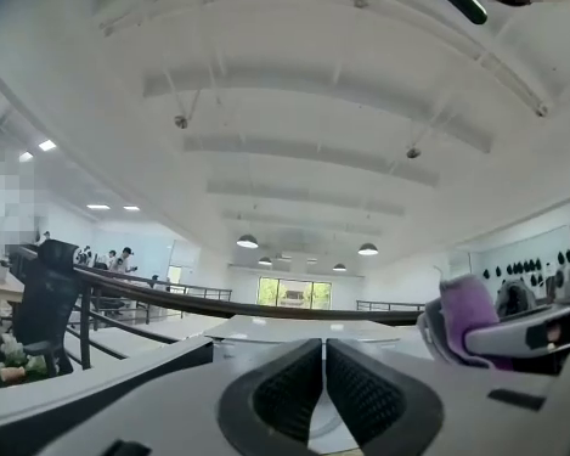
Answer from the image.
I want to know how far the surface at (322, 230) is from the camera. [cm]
approx. 628.8 cm
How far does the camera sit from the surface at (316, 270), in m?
approx. 7.285 m
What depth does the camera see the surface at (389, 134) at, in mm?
approx. 2671 mm
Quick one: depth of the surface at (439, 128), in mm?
approx. 2038 mm
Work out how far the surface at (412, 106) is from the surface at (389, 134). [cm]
approx. 66.9 cm
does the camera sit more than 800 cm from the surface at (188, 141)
no
